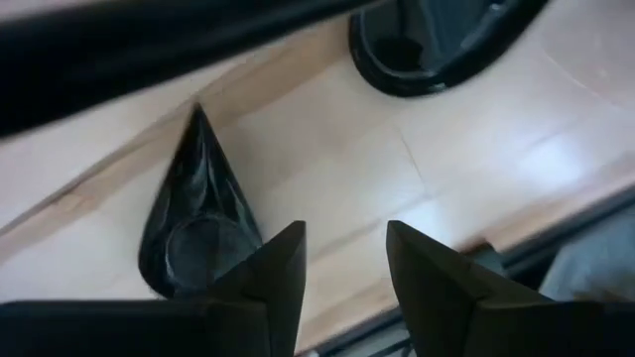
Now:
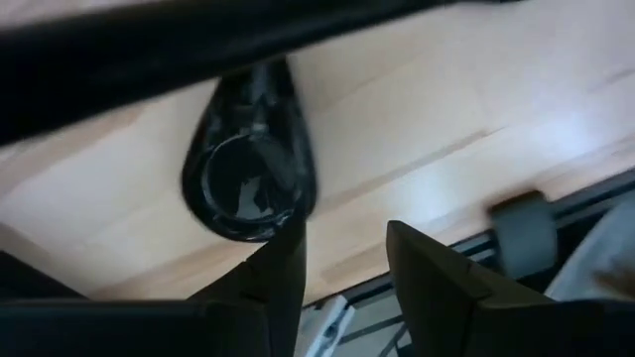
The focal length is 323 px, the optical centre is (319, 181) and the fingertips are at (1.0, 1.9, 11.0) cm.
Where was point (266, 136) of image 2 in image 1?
[218, 214]
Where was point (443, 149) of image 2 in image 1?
[391, 210]
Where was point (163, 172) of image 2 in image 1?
[124, 254]
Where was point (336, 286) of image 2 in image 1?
[310, 341]
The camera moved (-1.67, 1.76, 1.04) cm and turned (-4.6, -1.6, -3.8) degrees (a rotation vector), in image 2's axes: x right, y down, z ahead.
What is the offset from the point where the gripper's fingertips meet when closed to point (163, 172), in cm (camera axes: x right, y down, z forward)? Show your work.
Match in image 1: (124, 254)
Lens distortion: small
Corrected for the turn = (124, 254) rotated by (4.6, 1.6, 3.8) degrees = (135, 214)
Shift in y = 214 − 172 = 42 px
Pixels from centre = 214 − 181 = 33 px
Depth = (focal length × move down − pixels from centre × move ahead) / shift = (323 × 1.76 − 33 × 1.04) / 42 = (568.48 − 34.32) / 42 = 534.16 / 42 = 12.7 cm
Right of the camera = (x − centre x) × depth / focal length = (163 − 319) × 12.7 / 323 = -6.1 cm
Down from the camera = (y − centre y) × depth / focal length = (172 − 181) × 12.7 / 323 = -0.4 cm
Offset = (right, down, depth) − fingertips = (-6.1, -0.4, 12.7) − (1.0, 1.9, 11.0) = (-7.1, -2.3, 1.7) cm
Is that point where the fingertips would close? no
